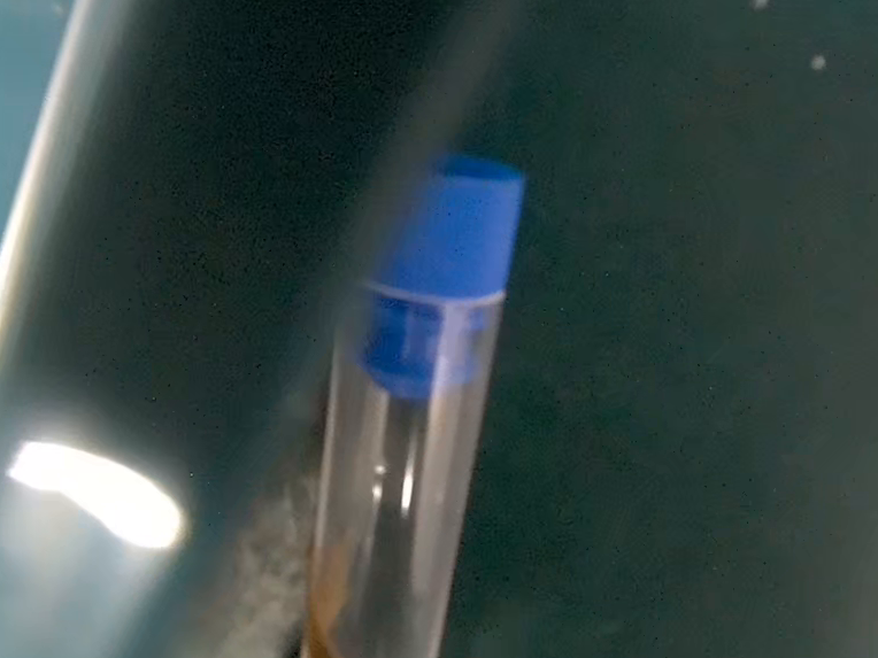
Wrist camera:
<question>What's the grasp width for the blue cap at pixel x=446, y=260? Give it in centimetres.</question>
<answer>1.1 cm</answer>
